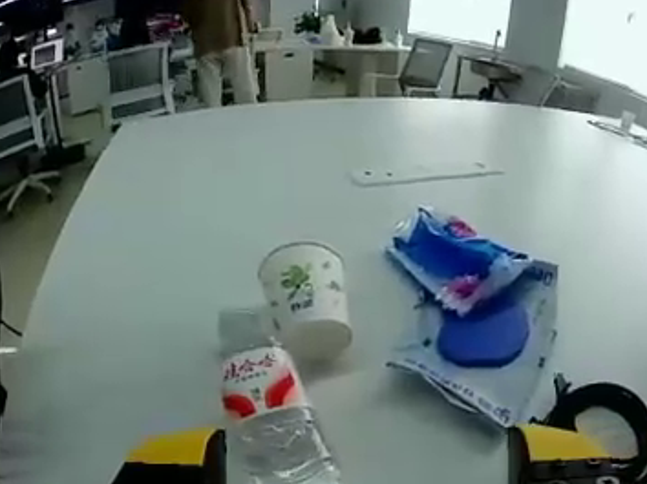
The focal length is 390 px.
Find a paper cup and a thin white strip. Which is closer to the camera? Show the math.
Paper cup: pixel (306, 298), depth ≈ 27.3 cm
Thin white strip: pixel (424, 172), depth ≈ 62.6 cm
Compare the depths: 27.3 < 62.6
Closer to the camera: paper cup
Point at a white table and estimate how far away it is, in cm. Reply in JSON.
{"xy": [192, 194], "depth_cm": 51.1}
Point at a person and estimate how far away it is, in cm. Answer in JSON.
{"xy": [218, 21], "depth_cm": 202.6}
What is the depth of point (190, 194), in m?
0.511
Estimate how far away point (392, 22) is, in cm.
437.8
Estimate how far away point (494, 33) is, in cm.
302.2
